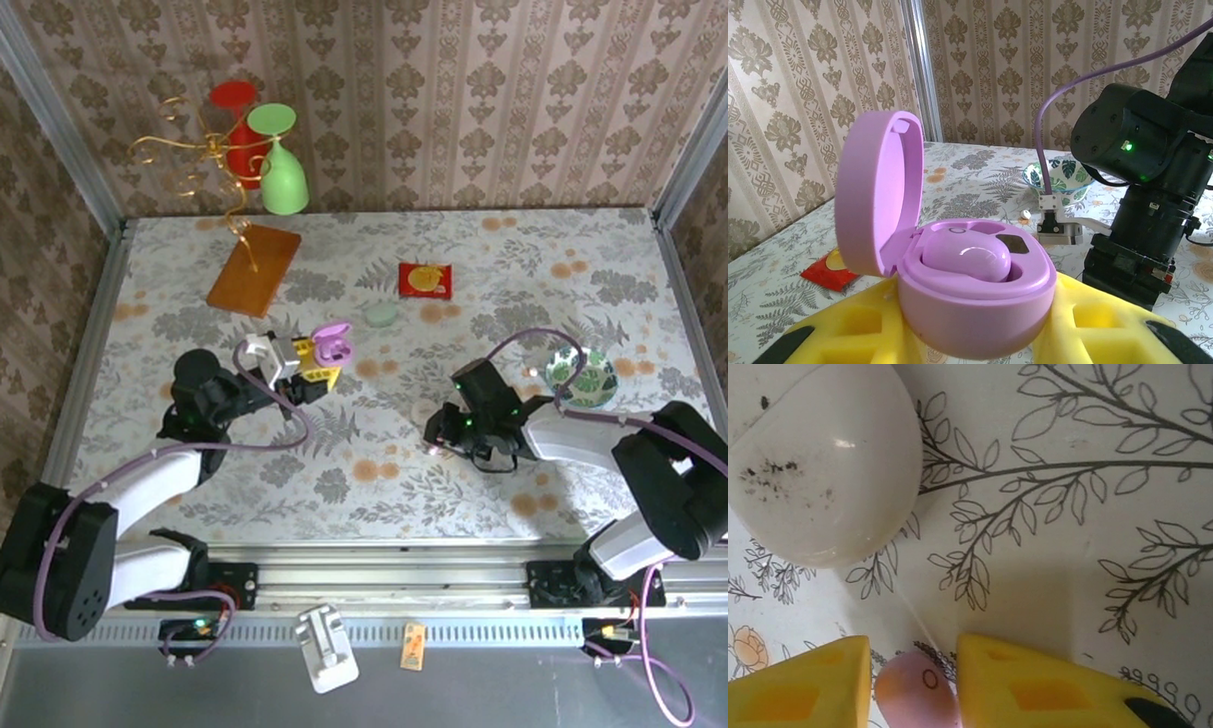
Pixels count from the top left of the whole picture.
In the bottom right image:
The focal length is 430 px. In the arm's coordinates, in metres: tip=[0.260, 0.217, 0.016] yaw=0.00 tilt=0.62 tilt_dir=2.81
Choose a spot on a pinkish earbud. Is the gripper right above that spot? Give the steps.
Pinkish earbud: at (915, 703)
Spot straight below the gripper: (915, 655)
Gap right in the picture ~ 0.004 m
Gap up in the picture ~ -0.008 m
Picture right, in the arm's axes = (cos(yaw), sin(yaw)) = (cos(0.00), sin(0.00)) = (1.000, 0.000)
Picture up, in the arm's axes = (-sin(yaw), cos(yaw)) = (0.000, 1.000)
Move = gap right * picture right + gap up * picture up = 0.004 * (1.000, 0.000) + (-0.008) * (0.000, 1.000) = (0.004, -0.008) m
Goal = tip + move = (0.260, 0.217) + (0.004, -0.008) = (0.264, 0.209) m
Distance to move = sqrt(0.004**2 + (-0.008)**2) = 0.009 m
Lined up (within 0.02 m)? 0.009 < 0.02, so yes
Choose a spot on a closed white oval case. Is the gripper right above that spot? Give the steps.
Closed white oval case: at (814, 439)
Spot straight below the gripper: (915, 655)
Gap right in the picture ~ -0.008 m
Gap up in the picture ~ 0.048 m
Picture right, in the arm's axes = (cos(yaw), sin(yaw)) = (cos(0.00), sin(0.00)) = (1.000, 0.000)
Picture up, in the arm's axes = (-sin(yaw), cos(yaw)) = (0.000, 1.000)
Move = gap right * picture right + gap up * picture up = -0.008 * (1.000, 0.000) + 0.048 * (0.000, 1.000) = (-0.008, 0.048) m
Goal = tip + move = (0.260, 0.217) + (-0.008, 0.048) = (0.252, 0.265) m
Distance to move = sqrt((-0.008)**2 + 0.048**2) = 0.049 m
Lined up (within 0.02 m)? 0.049 >= 0.02, so no
